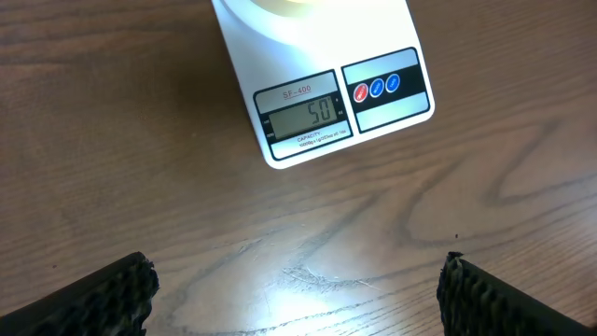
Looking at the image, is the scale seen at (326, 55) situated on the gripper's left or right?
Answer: Right for the scale seen at (326, 55).
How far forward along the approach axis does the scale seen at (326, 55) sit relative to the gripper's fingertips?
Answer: 18.1 cm.
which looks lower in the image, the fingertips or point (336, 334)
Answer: Point (336, 334) is lower in the image.
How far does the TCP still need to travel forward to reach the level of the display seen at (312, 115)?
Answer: That'd be 16.2 cm.
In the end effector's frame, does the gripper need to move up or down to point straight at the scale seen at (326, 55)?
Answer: Shift up.
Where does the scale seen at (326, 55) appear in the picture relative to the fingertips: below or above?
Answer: The scale seen at (326, 55) appears above the fingertips in the picture.
